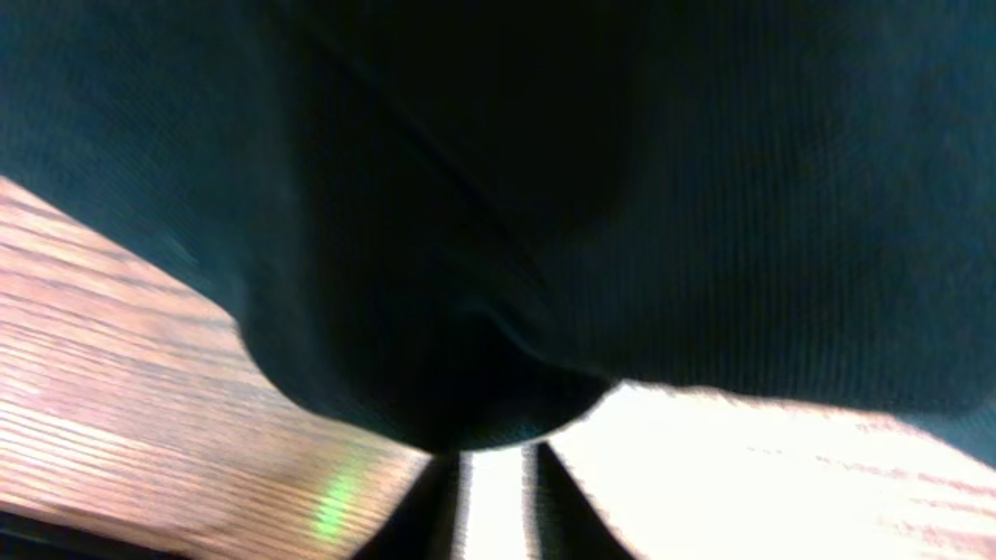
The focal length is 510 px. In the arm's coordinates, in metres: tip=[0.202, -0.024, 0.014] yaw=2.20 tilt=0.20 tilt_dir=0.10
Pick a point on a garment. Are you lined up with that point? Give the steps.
Garment: pixel (509, 269)
Going straight down, the gripper lands at: (508, 358)
Gap right in the image ~ 0.000 m
Gap up in the image ~ 0.027 m
Image right, in the arm's axes = (cos(yaw), sin(yaw)) = (cos(2.20), sin(2.20)) = (-0.589, 0.808)
Image up, in the arm's axes = (-sin(yaw), cos(yaw)) = (-0.808, -0.589)
Move = gap right * image right + gap up * image up = 0.000 * (-0.589, 0.808) + 0.027 * (-0.808, -0.589) = (-0.022, -0.016) m
Target = tip + move = (0.202, -0.024) + (-0.022, -0.016) = (0.180, -0.040) m
Length of the move = sqrt((-0.022)**2 + (-0.016)**2) = 0.027 m
Lined up (within 0.02 m)? 0.027 >= 0.02, so no
